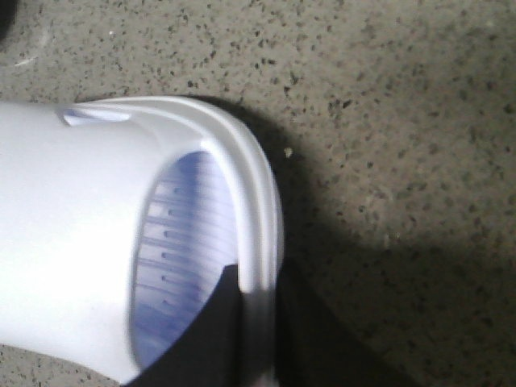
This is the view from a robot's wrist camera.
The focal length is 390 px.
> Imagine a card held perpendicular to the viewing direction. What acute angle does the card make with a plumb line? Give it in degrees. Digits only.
60
